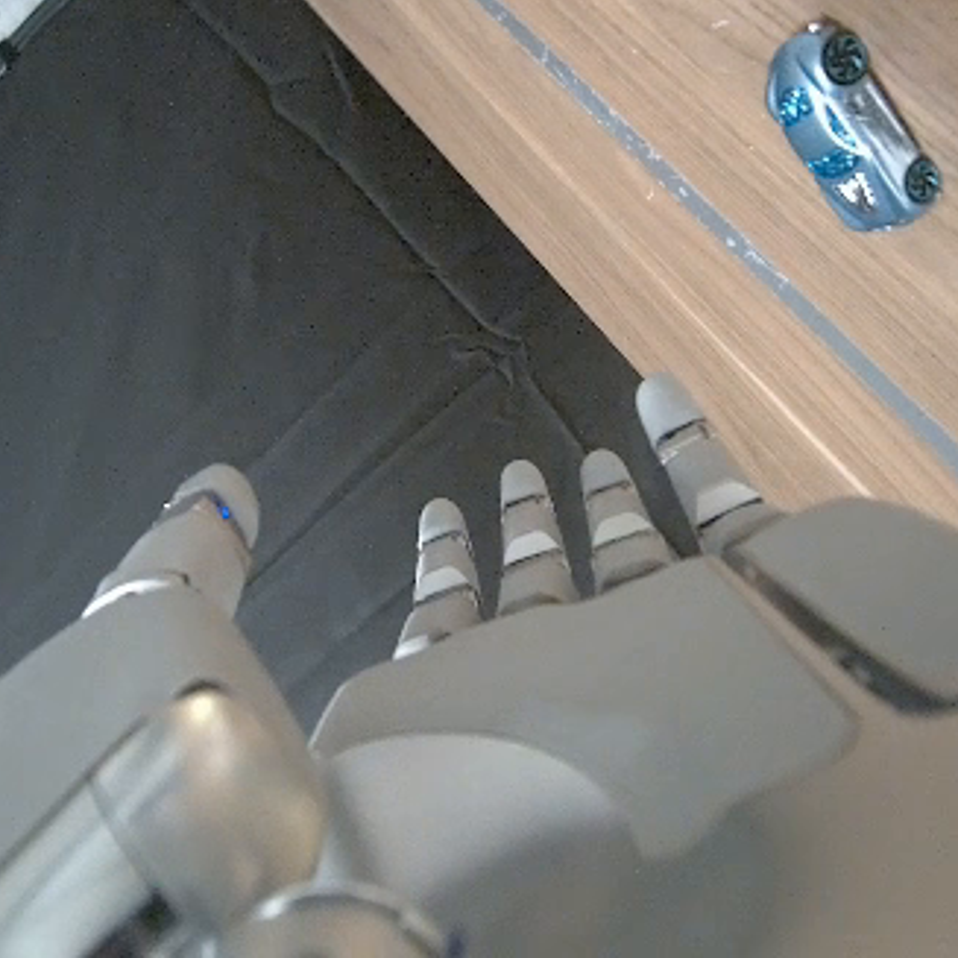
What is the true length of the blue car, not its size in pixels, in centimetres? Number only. 7.1
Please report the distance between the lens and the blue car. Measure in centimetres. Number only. 21.9
